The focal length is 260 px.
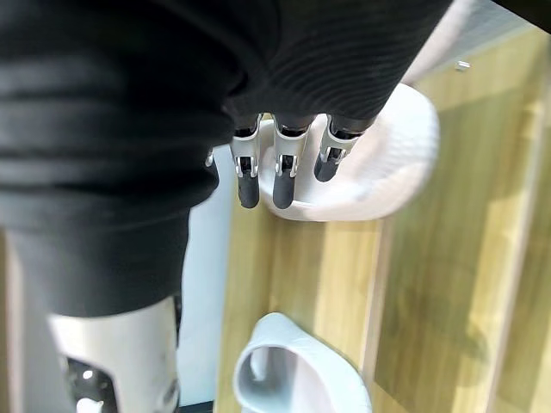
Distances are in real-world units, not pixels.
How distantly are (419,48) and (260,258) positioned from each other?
0.371 meters

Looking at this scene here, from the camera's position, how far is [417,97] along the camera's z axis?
164 mm

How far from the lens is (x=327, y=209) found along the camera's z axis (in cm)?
22.3

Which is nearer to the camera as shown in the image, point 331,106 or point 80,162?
point 80,162

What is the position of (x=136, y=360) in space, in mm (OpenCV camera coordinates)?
(-27, 30, 54)

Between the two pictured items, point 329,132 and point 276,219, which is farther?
point 276,219

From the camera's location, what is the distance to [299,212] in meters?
0.267

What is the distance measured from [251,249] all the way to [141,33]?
38.2 centimetres

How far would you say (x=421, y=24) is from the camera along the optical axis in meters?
0.056

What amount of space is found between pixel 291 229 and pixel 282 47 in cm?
32.1

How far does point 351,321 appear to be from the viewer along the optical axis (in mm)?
236

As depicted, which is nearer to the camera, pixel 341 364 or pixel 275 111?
pixel 275 111

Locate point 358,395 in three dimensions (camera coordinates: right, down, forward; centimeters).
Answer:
(7.5, 14.8, 21.3)

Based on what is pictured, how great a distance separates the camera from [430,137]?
0.155 m

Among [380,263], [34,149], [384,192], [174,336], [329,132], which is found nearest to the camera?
[34,149]

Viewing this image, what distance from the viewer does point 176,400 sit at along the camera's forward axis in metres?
0.067

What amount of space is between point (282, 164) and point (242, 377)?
0.279m

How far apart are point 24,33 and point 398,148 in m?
0.163

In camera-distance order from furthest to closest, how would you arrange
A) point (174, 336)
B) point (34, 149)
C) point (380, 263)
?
point (380, 263), point (174, 336), point (34, 149)

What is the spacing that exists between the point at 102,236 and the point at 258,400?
33.3 cm

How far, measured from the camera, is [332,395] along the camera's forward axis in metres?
0.208

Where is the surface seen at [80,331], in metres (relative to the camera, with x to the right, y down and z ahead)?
(-0.035, 0.022, 0.049)

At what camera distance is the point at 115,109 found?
4.0 cm
